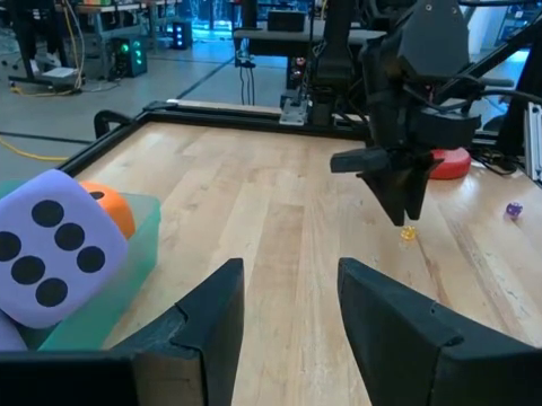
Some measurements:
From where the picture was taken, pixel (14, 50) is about 460.5 cm away.
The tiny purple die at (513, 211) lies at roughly 51.3 cm from the camera.
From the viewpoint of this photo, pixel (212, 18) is 549.3 cm away.
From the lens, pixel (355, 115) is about 80.7 cm away.
